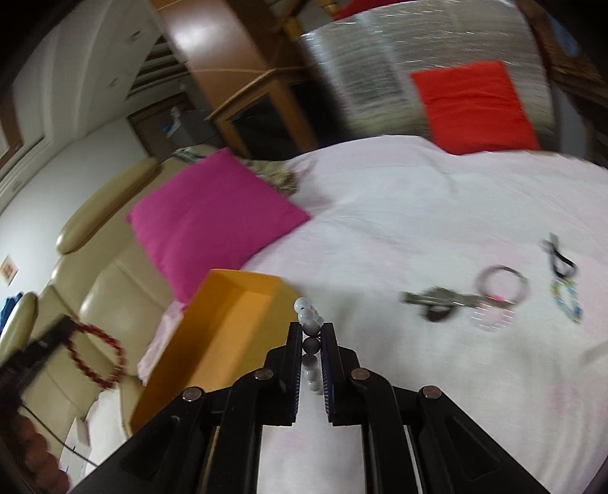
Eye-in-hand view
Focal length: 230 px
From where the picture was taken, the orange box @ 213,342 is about 37.0 cm away.
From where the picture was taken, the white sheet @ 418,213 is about 38.0 cm away.
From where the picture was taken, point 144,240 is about 49.4 cm away.
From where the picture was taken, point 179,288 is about 47.7 cm away.
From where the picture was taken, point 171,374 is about 34.8 cm away.
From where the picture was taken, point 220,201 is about 51.8 cm away.
